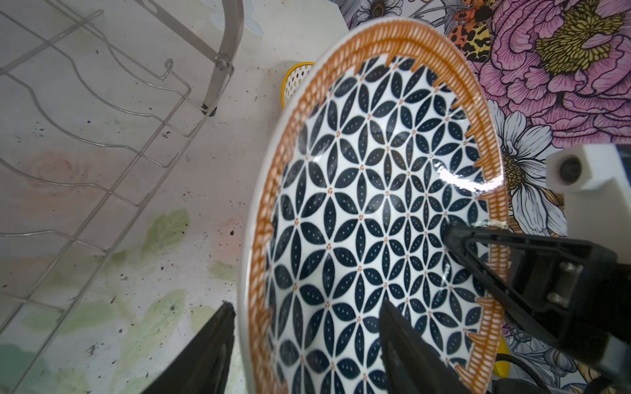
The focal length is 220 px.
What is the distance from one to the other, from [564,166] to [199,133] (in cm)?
34.7

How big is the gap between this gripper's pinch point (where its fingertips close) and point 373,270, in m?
0.057

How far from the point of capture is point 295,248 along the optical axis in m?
0.098

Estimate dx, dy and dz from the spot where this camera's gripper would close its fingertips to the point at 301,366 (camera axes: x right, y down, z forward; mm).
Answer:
(-2, 21, 2)

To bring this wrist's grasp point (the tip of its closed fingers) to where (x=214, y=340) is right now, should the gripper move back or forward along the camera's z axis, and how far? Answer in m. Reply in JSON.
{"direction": "back", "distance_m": 0.022}

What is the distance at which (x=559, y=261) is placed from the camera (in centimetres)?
14.8

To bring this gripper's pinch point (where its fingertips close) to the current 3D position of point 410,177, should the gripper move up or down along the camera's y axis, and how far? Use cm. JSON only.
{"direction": "up", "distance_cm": 5.9}

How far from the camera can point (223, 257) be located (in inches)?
9.10

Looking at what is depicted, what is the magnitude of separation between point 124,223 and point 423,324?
0.823ft

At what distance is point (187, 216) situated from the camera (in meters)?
0.223

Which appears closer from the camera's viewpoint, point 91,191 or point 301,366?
point 301,366

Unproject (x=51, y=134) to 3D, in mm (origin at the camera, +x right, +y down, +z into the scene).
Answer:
(-212, -43, 183)

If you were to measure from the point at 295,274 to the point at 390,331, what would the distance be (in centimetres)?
4.3

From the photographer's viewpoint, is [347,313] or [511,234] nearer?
[347,313]

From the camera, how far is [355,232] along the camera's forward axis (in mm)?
125

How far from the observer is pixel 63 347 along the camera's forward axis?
0.154 metres

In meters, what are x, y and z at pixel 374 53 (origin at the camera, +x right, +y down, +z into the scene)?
(0.033, -0.062, 0.108)

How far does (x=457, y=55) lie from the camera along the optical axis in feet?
0.436

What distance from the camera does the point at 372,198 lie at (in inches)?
5.25

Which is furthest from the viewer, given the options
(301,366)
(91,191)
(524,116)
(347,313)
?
(524,116)

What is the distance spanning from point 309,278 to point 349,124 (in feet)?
0.243

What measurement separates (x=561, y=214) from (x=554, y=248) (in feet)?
1.413

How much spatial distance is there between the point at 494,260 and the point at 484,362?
0.069 meters

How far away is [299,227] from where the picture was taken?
9.9 cm

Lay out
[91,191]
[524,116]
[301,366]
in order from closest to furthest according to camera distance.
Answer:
[301,366] < [91,191] < [524,116]

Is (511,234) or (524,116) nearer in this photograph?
(511,234)

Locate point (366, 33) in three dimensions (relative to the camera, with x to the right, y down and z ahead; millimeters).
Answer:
(26, -64, 97)
